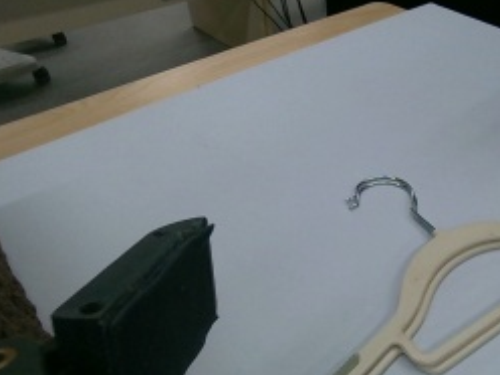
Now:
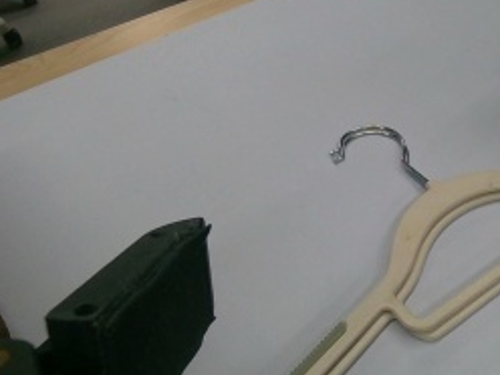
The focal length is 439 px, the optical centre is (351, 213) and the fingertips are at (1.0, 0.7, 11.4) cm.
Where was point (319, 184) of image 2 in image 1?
[333, 229]
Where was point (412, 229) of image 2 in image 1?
[420, 271]
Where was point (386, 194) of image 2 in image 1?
[395, 240]
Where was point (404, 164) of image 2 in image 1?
[413, 212]
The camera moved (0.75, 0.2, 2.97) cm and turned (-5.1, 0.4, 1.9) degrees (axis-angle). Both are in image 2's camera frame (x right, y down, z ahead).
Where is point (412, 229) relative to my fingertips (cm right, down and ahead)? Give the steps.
Same point in image 1: (420, 271)
Lens distortion: small
With the camera's turn undone = (420, 271) rotated by (5.1, -0.4, -1.9) degrees = (418, 229)
Disparity in x = 418 − 412 = 6 px, too small to triangulate
Depth by eye ≈ 26.0 cm
Right of the camera = (x − centre x) × depth / focal length = (412 − 351) × 26.0 / 439 = 3.6 cm
Down from the camera = (y − centre y) × depth / focal length = (229 − 213) × 26.0 / 439 = 0.9 cm
From the fingertips = (right, down, depth) − fingertips = (3.6, 0.9, 26.0) − (1.0, 0.7, 11.4) = (2.6, 0.2, 14.6) cm
Would the fingertips close on that exact spot? no
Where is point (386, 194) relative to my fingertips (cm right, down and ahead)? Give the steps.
Same point in image 1: (395, 240)
Lens distortion: small
With the camera's turn undone = (395, 240) rotated by (5.1, -0.4, -1.9) degrees = (392, 199)
Disparity in x = 392 − 386 = 6 px, too small to triangulate
Depth by eye ≈ 28.5 cm
Right of the camera = (x − centre x) × depth / focal length = (386 − 351) × 28.5 / 439 = 2.3 cm
Down from the camera = (y − centre y) × depth / focal length = (194 − 213) × 28.5 / 439 = -1.2 cm
From the fingertips = (right, down, depth) − fingertips = (2.3, -1.2, 28.5) − (1.0, 0.7, 11.4) = (1.3, -1.9, 17.1) cm
Would the fingertips close on that exact spot? no
